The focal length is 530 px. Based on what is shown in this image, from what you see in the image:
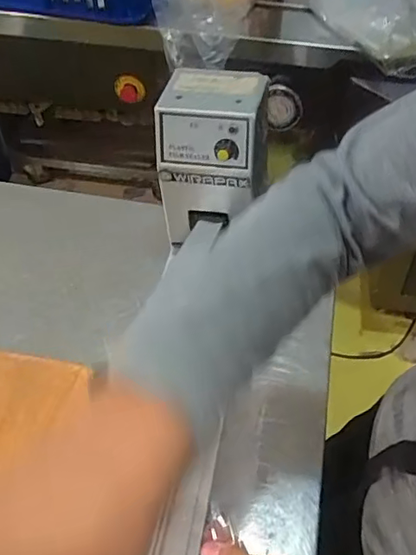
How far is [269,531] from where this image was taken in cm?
46.3

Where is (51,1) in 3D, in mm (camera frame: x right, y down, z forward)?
(-307, -545, 1046)

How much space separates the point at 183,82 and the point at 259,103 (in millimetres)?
90

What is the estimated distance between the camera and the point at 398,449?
15.73 inches

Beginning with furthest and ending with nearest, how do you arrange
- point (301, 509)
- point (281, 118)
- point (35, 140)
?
1. point (35, 140)
2. point (281, 118)
3. point (301, 509)

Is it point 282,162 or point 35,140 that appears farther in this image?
point 35,140

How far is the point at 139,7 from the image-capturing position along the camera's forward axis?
3.625ft

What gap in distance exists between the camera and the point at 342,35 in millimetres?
1032

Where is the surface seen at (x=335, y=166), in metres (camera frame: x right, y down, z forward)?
(0.075, -0.066, 0.304)

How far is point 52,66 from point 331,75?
2.138 ft

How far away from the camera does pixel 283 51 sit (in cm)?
103.4

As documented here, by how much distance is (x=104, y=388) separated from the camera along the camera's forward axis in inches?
8.58

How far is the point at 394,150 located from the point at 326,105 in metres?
0.959

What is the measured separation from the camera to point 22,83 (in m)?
1.339

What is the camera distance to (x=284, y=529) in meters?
0.466

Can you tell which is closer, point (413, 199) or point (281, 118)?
point (413, 199)

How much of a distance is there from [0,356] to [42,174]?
5.497ft

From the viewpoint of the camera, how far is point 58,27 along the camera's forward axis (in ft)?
3.575

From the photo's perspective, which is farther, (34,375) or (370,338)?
(370,338)

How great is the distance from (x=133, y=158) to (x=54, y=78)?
60.1 cm

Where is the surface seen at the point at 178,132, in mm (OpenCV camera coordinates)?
(-30, -149, 543)

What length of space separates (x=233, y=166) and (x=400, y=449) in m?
0.311

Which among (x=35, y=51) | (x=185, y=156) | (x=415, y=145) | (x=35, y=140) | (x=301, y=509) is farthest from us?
(x=35, y=140)
